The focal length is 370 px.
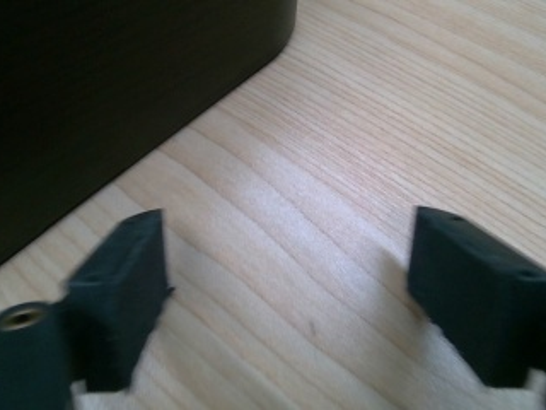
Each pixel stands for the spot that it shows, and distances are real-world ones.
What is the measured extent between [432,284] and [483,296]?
1.5 centimetres

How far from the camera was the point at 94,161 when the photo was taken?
0.348ft

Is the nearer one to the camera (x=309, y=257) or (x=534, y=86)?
(x=309, y=257)

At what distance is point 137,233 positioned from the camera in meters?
0.076

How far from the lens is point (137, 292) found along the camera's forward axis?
2.67 inches

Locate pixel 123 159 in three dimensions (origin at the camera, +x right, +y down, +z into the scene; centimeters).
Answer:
(-4.7, -1.4, 11.6)

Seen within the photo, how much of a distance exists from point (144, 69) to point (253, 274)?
6.4cm

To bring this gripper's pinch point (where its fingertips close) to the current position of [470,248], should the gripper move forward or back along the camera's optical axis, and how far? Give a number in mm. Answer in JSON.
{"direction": "back", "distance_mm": 43}

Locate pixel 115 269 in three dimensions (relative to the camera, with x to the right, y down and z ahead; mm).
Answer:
(-27, 11, 63)

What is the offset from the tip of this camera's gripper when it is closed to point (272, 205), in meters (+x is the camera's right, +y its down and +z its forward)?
(-0.004, -0.006, 0.004)

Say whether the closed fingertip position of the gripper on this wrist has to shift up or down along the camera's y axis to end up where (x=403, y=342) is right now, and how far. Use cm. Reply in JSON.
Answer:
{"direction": "down", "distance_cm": 2.9}

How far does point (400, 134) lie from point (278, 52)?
0.188 ft

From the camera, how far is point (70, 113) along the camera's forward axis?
90 mm

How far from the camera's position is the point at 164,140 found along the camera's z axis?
4.96 inches

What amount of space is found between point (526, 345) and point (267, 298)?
0.193 feet

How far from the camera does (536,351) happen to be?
0.063 meters

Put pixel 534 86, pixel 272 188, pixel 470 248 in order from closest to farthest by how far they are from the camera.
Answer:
pixel 470 248
pixel 272 188
pixel 534 86

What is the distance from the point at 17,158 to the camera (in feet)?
0.280

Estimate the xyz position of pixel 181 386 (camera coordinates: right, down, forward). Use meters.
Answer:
(-0.023, 0.045, 0.091)

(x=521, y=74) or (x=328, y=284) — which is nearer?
(x=328, y=284)

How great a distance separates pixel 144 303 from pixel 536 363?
0.070m

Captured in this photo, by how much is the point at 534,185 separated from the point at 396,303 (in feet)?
0.210

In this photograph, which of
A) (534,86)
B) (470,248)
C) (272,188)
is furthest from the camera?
(534,86)

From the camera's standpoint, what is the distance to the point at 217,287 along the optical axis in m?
0.103

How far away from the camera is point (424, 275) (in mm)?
84

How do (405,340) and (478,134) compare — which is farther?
(478,134)

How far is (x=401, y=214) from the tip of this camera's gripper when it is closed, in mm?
37
